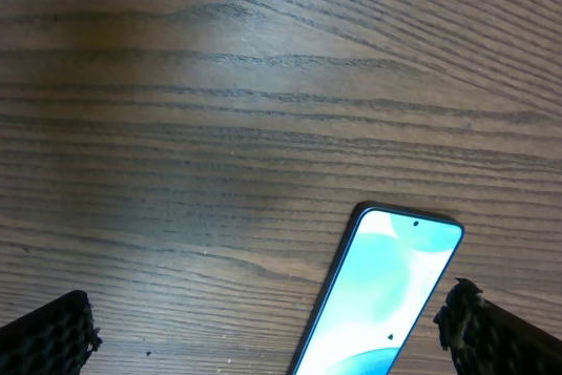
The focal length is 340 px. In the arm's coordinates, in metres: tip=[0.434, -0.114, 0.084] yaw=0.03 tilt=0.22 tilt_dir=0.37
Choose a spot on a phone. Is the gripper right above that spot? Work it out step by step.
Phone: pixel (399, 243)
Where the gripper would land: (220, 191)
Gap right in the picture ≈ 0.105 m
Gap up in the picture ≈ -0.039 m
Picture right, in the arm's axes = (cos(yaw), sin(yaw)) = (cos(0.03), sin(0.03)) = (1.000, 0.030)
Picture up, in the arm's axes = (-sin(yaw), cos(yaw)) = (-0.030, 1.000)
Move = gap right × picture right + gap up × picture up = 0.105 × (1.000, 0.030) + (-0.039) × (-0.030, 1.000) = (0.106, -0.036) m
Target = tip + move = (0.434, -0.114) + (0.106, -0.036) = (0.540, -0.150) m
Distance to move = √(0.106² + (-0.036)²) = 0.112 m
Lined up (within 0.02 m)? 0.112 ≥ 0.02, so no
